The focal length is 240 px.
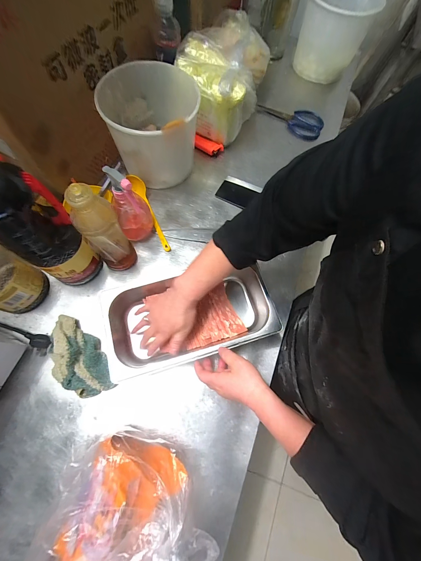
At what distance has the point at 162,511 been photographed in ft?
1.119

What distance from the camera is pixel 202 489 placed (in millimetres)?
417

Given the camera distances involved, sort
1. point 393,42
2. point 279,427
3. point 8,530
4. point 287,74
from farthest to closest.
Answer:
point 393,42
point 287,74
point 8,530
point 279,427

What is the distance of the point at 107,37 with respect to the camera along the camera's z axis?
1.586 feet

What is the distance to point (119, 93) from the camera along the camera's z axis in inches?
21.69

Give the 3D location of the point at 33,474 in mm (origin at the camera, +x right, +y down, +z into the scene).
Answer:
(-303, 331, 412)

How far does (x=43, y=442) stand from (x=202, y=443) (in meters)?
0.284

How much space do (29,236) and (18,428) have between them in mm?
351

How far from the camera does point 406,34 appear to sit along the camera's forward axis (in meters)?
1.206

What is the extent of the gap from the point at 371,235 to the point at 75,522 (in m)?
0.484

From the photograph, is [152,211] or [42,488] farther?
[152,211]

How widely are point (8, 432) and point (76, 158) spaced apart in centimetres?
55.5

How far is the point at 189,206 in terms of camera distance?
2.013ft

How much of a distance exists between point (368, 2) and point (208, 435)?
1120mm

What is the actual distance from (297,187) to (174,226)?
36.1 centimetres

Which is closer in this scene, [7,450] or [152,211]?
[7,450]

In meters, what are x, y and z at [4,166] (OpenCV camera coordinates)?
(-0.263, -0.146, 0.308)

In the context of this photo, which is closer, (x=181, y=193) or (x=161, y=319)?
(x=161, y=319)

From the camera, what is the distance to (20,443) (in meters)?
0.427

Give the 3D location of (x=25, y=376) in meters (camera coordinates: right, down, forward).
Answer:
(-0.354, 0.183, 0.461)

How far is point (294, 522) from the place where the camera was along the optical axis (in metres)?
0.976

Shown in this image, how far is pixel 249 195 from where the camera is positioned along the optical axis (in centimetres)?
62.6

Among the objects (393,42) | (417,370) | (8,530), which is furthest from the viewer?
(393,42)
